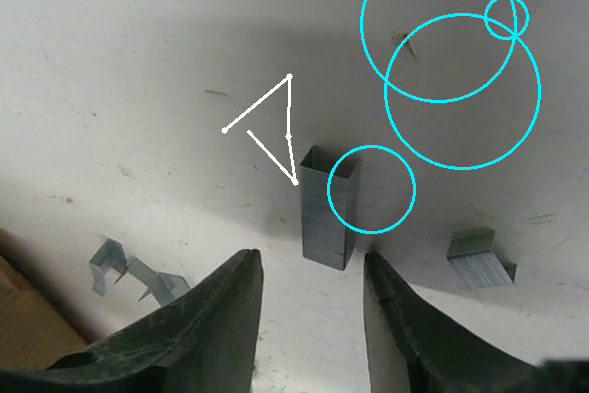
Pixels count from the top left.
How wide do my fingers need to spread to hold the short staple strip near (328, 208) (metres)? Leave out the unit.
0.015
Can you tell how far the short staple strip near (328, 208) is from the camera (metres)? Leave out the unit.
0.131
